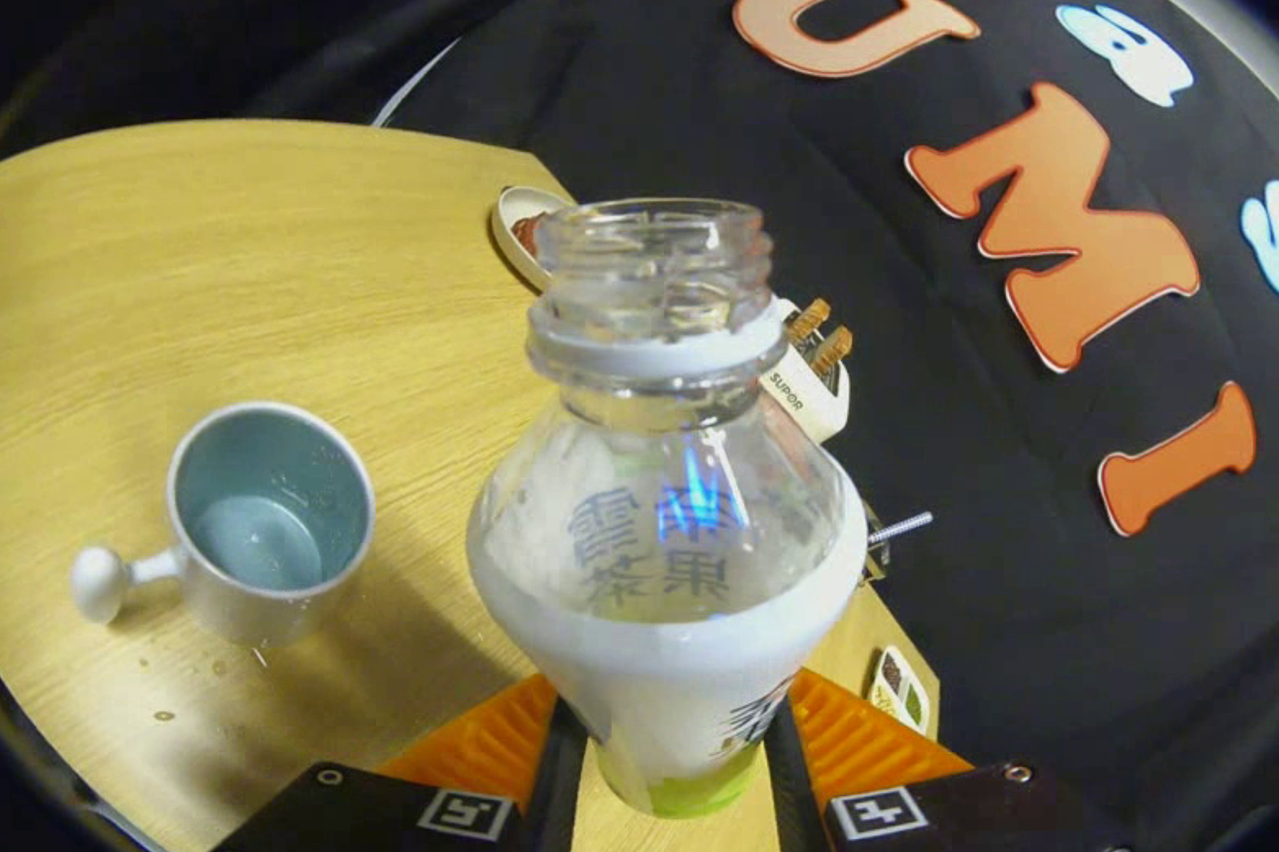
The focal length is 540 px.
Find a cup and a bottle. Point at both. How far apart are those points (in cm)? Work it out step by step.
Cup: at (267, 488), depth ≈ 17.6 cm
Bottle: at (668, 525), depth ≈ 6.9 cm
Difference across the image ≈ 17.2 cm
Depth difference = 17.6 − 6.9 = 10.7 cm
Distance = √(difference across the image² + depth difference²) = √(17.2² + 10.7²) = 20.3 cm
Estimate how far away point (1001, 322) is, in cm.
54.8
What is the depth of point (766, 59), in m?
0.54
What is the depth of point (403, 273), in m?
0.36
